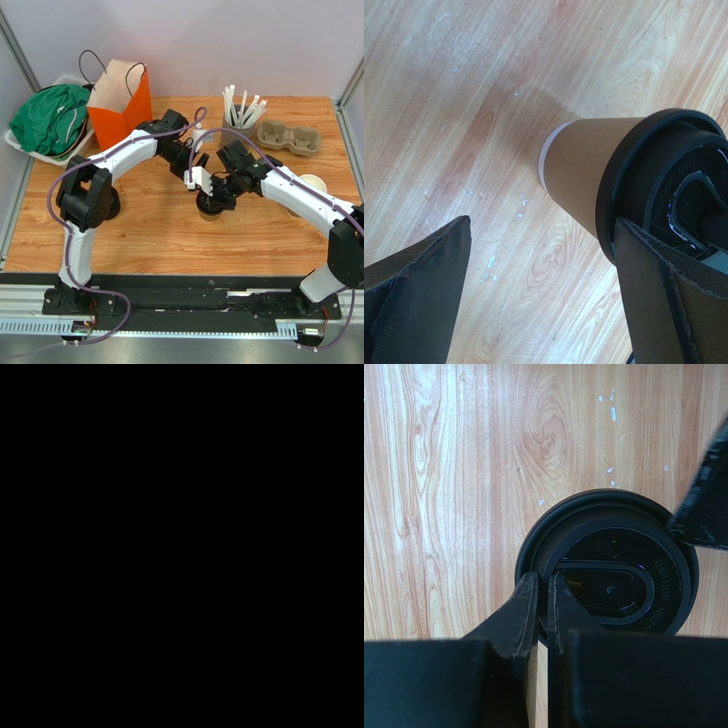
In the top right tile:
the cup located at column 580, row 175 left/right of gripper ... right
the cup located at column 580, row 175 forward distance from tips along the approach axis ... 3 cm
